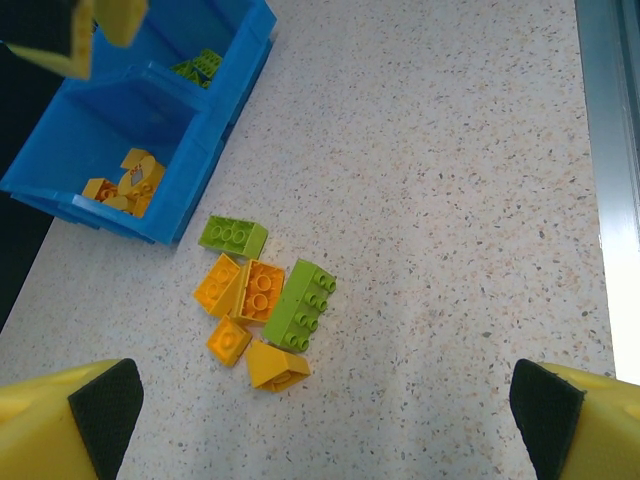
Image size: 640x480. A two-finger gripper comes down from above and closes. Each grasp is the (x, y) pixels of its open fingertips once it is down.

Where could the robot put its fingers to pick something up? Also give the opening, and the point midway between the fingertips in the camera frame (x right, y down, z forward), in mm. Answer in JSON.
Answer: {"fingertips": [[242, 367], [327, 387]], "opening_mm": 78, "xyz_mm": [-28, 102, 288]}

